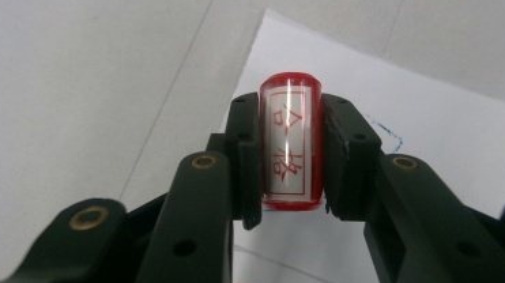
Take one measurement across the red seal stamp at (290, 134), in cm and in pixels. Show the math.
Real size ≈ 4.8 cm
Endpoints: (290, 72), (290, 210)
Size in pixels = 210 - 72 = 138 px
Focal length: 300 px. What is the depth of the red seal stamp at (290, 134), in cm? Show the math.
Depth = focal length * real size / size in pixels = 300 * 4.8 / 138 = 10.4 cm
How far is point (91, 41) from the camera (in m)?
0.151
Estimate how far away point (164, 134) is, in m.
0.143
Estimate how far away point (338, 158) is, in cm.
8.9
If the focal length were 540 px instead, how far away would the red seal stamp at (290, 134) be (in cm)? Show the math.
Depth = focal length * real size / size in pixels = 540 * 4.8 / 138 = 18.8 cm
